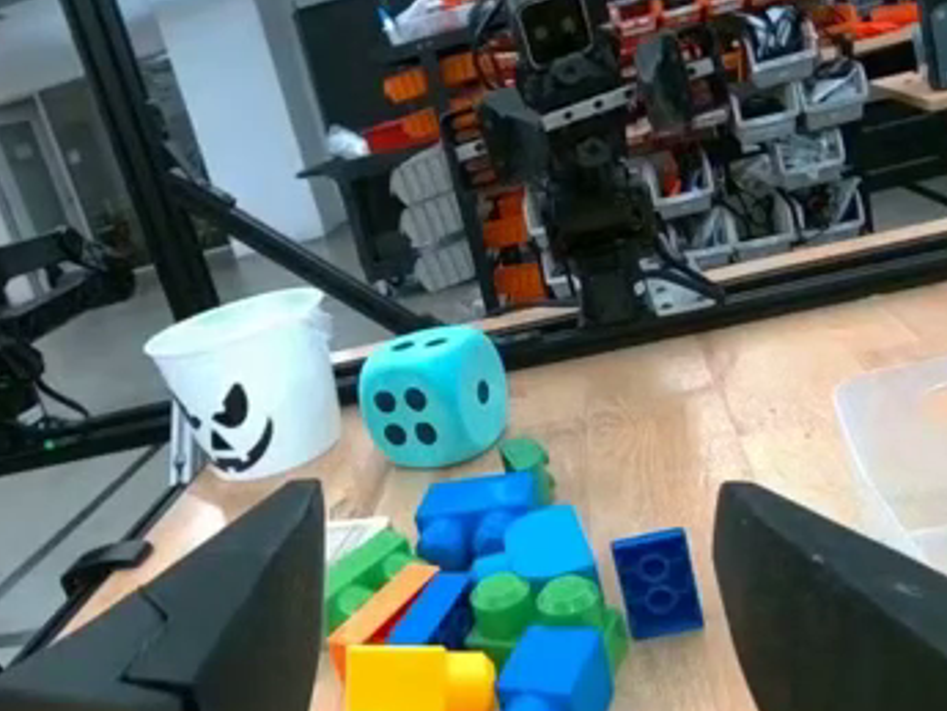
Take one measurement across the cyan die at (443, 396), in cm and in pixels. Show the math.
Physical size: about 10.5 cm
Opposite edges: (360, 396), (506, 396)
Size in the image = 506 - 360 = 146 px
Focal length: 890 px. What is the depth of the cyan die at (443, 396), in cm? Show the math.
Distance = focal length * physical size / size in the image = 890 * 10.5 / 146 = 64.0 cm
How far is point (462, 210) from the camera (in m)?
2.885
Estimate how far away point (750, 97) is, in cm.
221.6
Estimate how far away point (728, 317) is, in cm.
73.6
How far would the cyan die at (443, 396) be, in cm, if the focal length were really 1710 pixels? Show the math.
Distance = focal length * physical size / size in the image = 1710 * 10.5 / 146 = 123.0 cm
